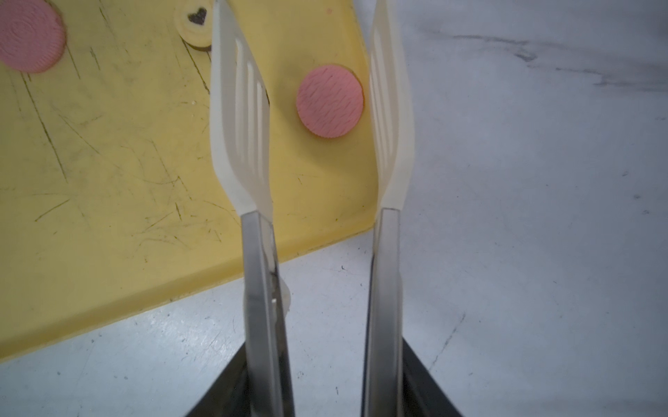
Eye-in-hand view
Operator: If I want the fingers aimed exactly at the pink cookie located at (330, 97), how do I shift them without going forward? A rough figure will do.
Robot: Right 0 centimeters, up 8 centimeters.
